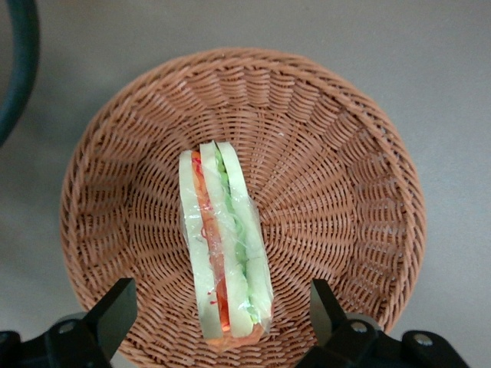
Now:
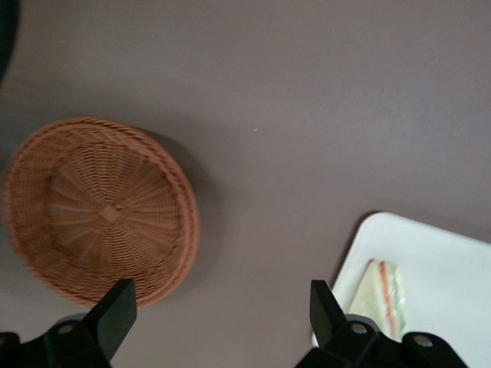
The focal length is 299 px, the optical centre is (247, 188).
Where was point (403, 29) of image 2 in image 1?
out of view
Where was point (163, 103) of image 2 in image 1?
[382, 74]
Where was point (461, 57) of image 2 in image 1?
out of view
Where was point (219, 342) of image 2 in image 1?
out of view
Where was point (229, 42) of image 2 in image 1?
out of view
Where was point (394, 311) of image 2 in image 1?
out of view
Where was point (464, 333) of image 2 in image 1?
out of view
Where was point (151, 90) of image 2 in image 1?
[372, 48]
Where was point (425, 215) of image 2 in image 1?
out of view
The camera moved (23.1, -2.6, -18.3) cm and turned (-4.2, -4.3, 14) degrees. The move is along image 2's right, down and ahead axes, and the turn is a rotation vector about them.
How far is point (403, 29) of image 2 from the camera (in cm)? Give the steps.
Same point in image 1: out of view, so can't triangulate
Depth: about 38.8 cm
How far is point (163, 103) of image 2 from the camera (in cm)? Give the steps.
Same point in image 1: (382, 74)
Lens distortion: small
With the camera's turn undone = (382, 74) rotated by (4.2, 4.3, -14) degrees = (378, 9)
Disparity in x = 378 - 163 = 215 px
Pixels from centre = 378 - 247 = 131 px
Depth = (focal length * move right - pixels from centre * move ahead) / disparity = (299 * 23.1 - 131 * (-18.3)) / 215 = (6906.9 - (-2397.3)) / 215 = 9304.2 / 215 = 43.3 cm
